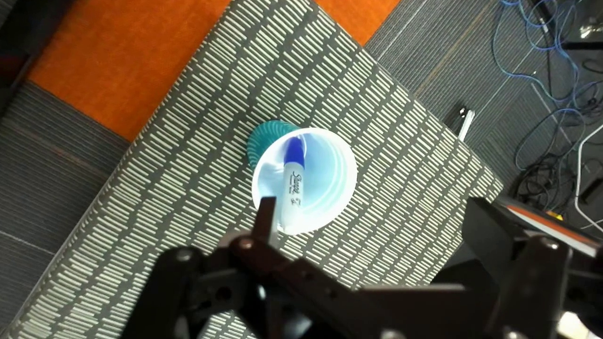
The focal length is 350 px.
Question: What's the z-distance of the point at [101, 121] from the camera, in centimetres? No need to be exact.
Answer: approx. 80 cm

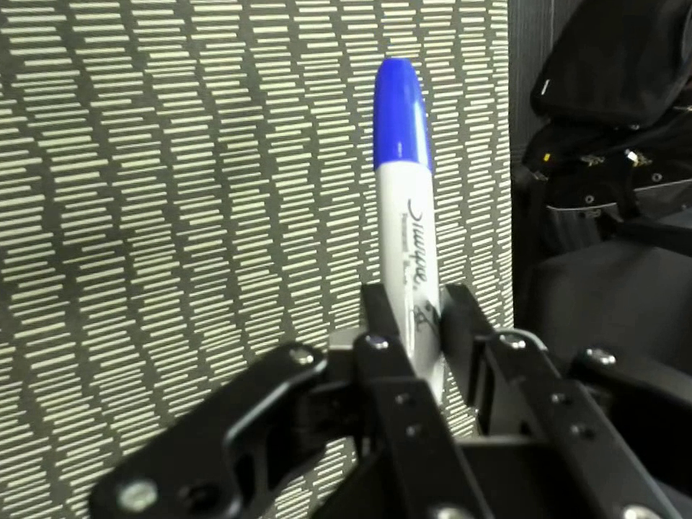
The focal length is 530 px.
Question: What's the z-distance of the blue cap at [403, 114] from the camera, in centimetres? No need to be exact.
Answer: approx. 19 cm

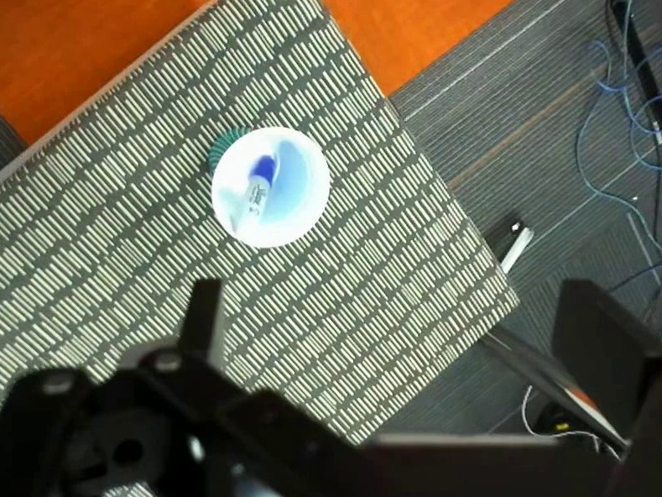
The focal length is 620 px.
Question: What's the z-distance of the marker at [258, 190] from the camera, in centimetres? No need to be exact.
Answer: approx. 52 cm

